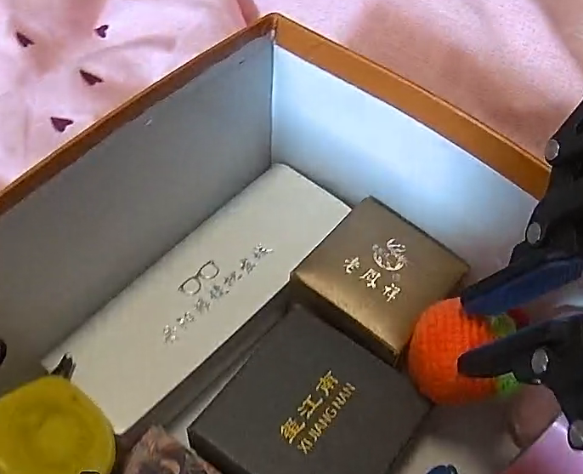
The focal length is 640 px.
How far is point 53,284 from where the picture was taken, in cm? Around 24.7 cm.
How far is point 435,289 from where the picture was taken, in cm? Around 27.1 cm.
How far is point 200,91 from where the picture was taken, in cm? Around 25.7 cm.
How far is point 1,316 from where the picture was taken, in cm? Around 23.0 cm.
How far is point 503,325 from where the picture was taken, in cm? Around 23.1 cm.
